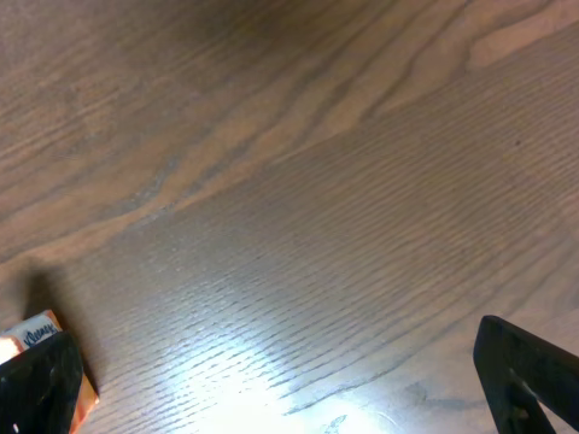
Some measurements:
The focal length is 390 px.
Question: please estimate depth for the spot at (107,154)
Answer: 25.7 centimeters.

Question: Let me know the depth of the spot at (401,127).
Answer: It's 26.6 centimeters away.

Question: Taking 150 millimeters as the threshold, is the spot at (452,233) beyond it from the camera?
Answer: Yep.

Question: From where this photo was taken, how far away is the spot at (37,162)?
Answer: Maybe 25.5 centimeters.

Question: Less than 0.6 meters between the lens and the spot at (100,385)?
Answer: Yep.

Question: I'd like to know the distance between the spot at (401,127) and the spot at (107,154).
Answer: Roughly 19.8 centimeters in a straight line.

